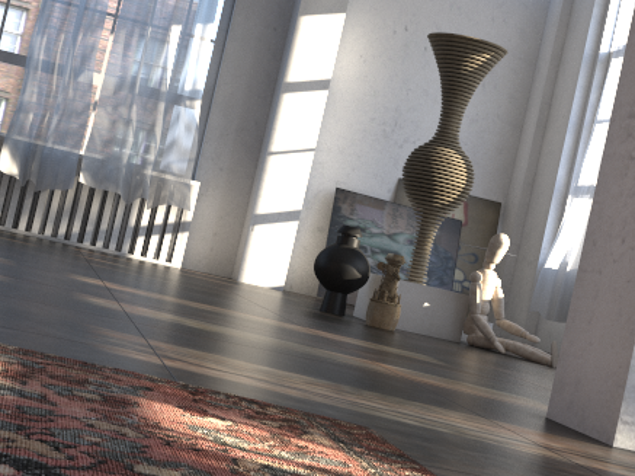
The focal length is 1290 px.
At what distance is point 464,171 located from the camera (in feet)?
32.7

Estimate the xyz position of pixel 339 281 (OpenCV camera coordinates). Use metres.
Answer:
(0.17, 0.33, 9.84)

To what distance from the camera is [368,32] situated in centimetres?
1317

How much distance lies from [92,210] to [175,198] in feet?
3.20

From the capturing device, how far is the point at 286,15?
13.0 metres

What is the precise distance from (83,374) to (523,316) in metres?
10.2

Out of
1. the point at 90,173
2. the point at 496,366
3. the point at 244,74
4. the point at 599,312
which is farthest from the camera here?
the point at 244,74

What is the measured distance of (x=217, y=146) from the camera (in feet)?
42.2

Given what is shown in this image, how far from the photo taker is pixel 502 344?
950 centimetres

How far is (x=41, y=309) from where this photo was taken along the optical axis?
4543 mm

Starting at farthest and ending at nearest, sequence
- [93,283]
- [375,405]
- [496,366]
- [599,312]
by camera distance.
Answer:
[496,366]
[93,283]
[599,312]
[375,405]

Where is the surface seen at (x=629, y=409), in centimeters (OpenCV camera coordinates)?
(103, 56, 424)

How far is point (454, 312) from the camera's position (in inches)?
387

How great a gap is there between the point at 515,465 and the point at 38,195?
31.5 feet

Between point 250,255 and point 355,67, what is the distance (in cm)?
224

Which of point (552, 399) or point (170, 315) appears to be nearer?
point (552, 399)

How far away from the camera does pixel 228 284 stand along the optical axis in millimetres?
11131

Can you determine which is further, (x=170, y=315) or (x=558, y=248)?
(x=558, y=248)

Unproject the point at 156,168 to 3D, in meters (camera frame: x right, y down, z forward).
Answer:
(-1.51, -0.65, 12.05)

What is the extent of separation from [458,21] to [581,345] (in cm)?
915

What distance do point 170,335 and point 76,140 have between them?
7.53 m

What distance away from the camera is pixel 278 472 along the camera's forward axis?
2.24 metres

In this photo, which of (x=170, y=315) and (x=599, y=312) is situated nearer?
(x=599, y=312)
